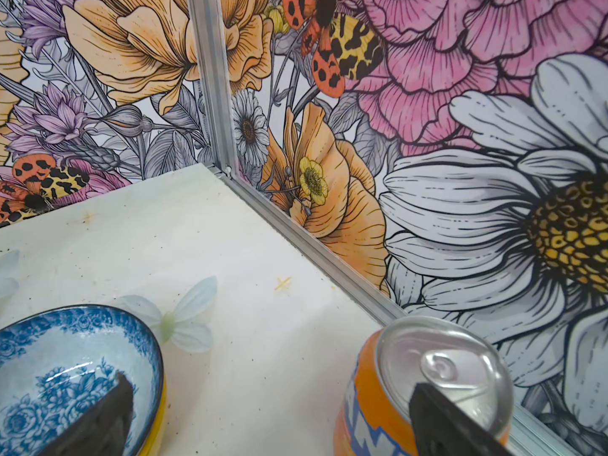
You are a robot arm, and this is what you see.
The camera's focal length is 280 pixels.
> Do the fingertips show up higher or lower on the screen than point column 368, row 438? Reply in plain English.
In the image, the fingertips appear higher than point column 368, row 438.
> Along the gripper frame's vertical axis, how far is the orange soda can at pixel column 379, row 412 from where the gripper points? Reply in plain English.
The TCP, moving up or down in the end effector's frame to center on the orange soda can at pixel column 379, row 412, needs to go 2.6 cm down.
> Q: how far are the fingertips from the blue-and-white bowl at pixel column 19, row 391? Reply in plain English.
About 18.4 cm.
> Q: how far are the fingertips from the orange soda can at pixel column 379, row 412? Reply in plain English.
About 5.5 cm.
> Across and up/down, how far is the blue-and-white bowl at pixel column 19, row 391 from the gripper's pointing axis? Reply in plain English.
It's 15.8 cm to the left and 7.3 cm down.
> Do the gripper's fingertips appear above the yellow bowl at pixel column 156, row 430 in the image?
Yes.
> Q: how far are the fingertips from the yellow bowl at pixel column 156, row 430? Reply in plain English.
About 9.8 cm.
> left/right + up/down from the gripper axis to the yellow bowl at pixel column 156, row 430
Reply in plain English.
Aligning the claw with the yellow bowl at pixel column 156, row 430 in the gripper frame takes 6.1 cm to the left and 6.9 cm down.
